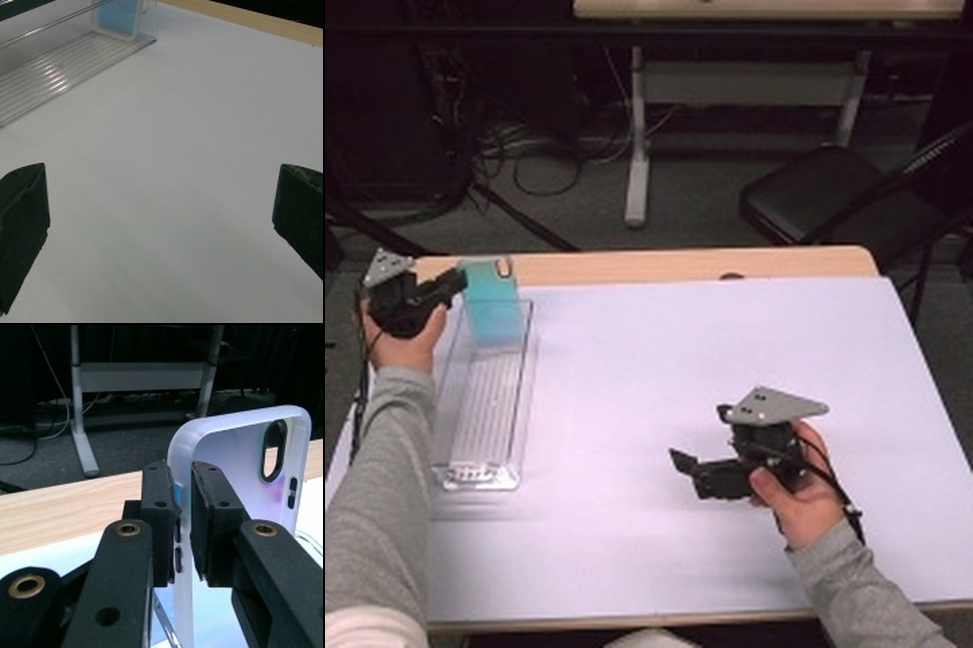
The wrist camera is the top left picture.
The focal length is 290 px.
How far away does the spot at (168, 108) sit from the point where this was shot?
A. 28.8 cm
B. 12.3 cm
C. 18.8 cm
A

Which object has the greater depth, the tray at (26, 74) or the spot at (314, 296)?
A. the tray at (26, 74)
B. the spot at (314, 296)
A

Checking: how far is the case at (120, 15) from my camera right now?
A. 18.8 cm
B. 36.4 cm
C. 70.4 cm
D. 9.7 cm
B

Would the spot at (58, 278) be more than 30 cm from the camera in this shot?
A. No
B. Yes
A

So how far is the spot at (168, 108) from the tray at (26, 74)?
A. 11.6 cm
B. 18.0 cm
B

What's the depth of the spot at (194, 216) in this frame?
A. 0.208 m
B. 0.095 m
A

